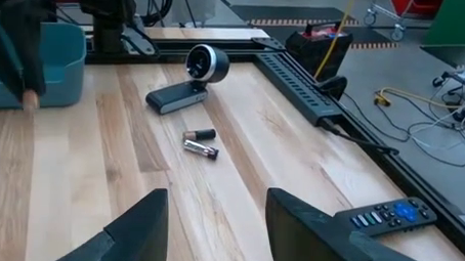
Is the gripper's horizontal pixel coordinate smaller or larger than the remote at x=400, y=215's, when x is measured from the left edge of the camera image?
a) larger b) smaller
b
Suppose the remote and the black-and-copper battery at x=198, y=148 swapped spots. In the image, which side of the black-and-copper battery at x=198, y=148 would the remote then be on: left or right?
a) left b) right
a
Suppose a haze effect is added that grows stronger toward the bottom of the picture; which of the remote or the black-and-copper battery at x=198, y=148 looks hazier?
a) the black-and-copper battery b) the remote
b
